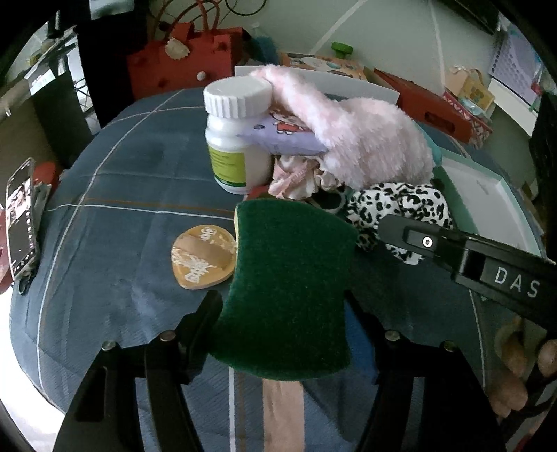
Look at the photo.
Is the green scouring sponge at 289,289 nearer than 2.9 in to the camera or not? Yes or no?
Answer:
No.
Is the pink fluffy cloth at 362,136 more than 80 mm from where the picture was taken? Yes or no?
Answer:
Yes.
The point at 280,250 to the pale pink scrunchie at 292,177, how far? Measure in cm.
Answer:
7.2 cm.
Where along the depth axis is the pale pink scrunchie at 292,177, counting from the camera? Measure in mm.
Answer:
157 mm.
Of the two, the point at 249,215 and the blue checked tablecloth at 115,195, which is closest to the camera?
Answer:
The point at 249,215.
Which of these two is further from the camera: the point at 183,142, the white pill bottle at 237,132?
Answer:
The point at 183,142.
